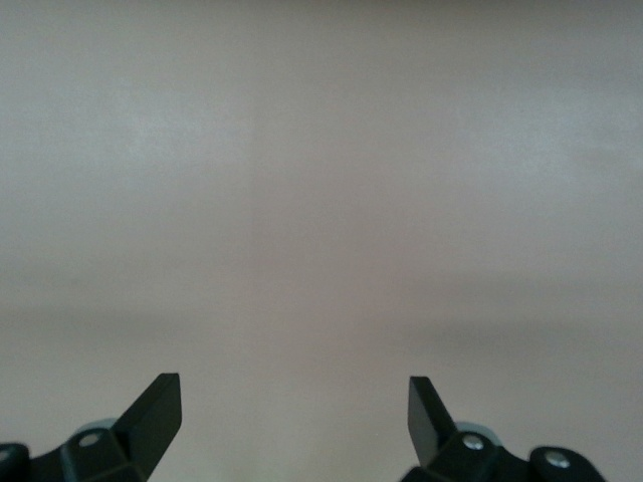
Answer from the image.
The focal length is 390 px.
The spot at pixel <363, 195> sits 56.9 cm from the camera.
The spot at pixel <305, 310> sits 59.4 cm from the camera.
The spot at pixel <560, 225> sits 57.1 cm from the camera.
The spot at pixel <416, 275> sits 58.4 cm from the camera.
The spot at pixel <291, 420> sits 62.0 cm from the camera.
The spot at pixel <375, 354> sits 60.2 cm from the camera.
